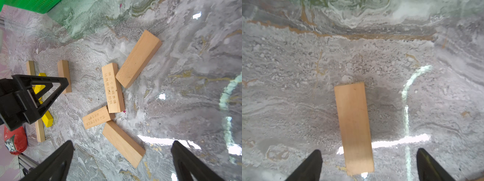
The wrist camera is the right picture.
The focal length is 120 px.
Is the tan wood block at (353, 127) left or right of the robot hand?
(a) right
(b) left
(b)

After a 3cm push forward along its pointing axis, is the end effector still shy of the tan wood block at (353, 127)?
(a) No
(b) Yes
(a)

